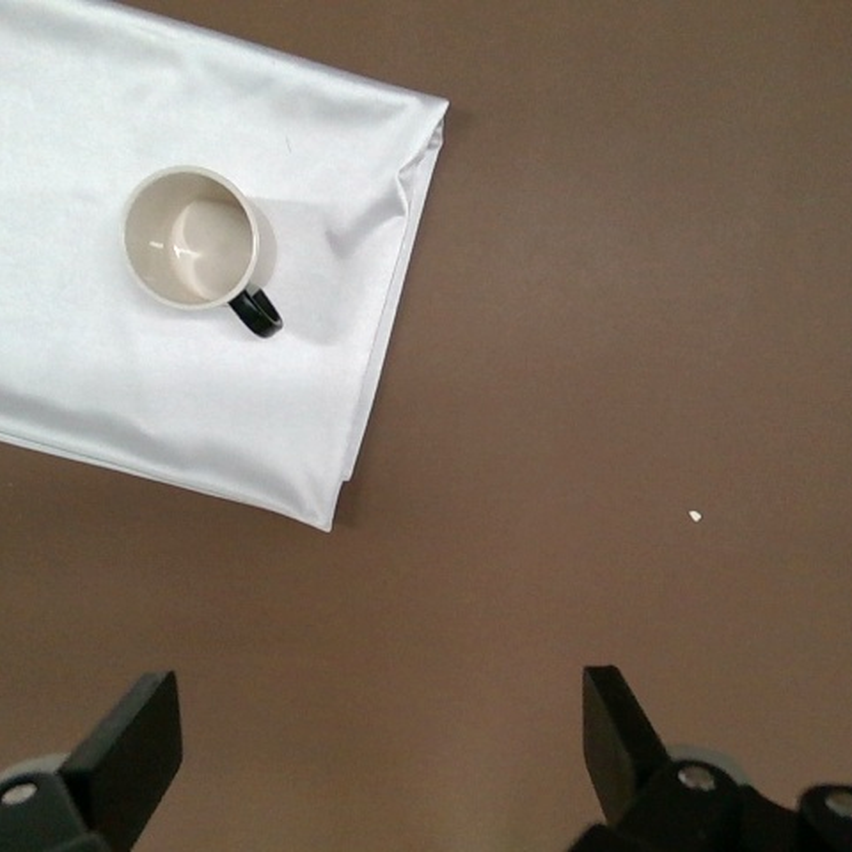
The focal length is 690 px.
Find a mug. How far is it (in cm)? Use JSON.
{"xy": [197, 240], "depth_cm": 53.7}
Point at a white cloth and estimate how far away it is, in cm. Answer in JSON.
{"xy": [16, 116], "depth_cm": 51.8}
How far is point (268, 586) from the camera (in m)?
0.586
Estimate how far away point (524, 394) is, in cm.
56.3
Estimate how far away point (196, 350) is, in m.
0.548
